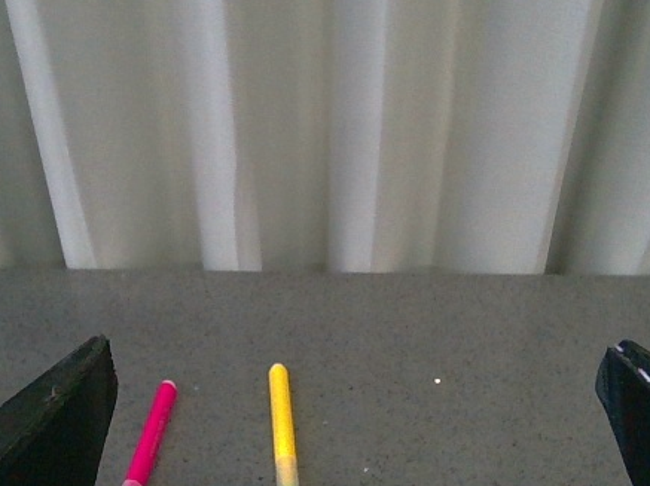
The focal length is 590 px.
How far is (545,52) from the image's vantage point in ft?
1.757

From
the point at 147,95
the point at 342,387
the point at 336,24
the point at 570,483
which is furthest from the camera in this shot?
the point at 147,95

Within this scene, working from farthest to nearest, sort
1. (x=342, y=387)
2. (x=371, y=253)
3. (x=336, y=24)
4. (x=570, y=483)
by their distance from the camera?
(x=371, y=253)
(x=336, y=24)
(x=342, y=387)
(x=570, y=483)

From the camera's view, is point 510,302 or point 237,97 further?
point 510,302

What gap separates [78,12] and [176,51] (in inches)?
3.60

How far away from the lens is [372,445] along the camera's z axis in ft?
1.466

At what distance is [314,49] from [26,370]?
38.9 centimetres

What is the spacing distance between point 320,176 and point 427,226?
5.30 inches

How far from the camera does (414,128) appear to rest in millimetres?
584

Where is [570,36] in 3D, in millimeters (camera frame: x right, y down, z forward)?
(215, -182, 522)

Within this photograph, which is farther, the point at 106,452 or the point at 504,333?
the point at 504,333

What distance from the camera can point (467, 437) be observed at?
0.455 metres

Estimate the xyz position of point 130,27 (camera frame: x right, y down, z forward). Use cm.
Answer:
(-18.3, -20.2, 54.0)

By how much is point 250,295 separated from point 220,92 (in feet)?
0.677

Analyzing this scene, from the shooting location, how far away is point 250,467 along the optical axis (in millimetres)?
427

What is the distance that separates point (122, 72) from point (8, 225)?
0.239 meters

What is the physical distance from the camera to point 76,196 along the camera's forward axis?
23.18 inches

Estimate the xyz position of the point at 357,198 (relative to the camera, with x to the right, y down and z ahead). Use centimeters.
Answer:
(3.3, -4.6, 61.4)

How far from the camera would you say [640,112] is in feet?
1.883

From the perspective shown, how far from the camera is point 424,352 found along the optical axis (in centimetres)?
53.8

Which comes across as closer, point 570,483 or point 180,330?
point 570,483

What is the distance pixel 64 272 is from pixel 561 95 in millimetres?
537

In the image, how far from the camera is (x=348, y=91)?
55.8cm
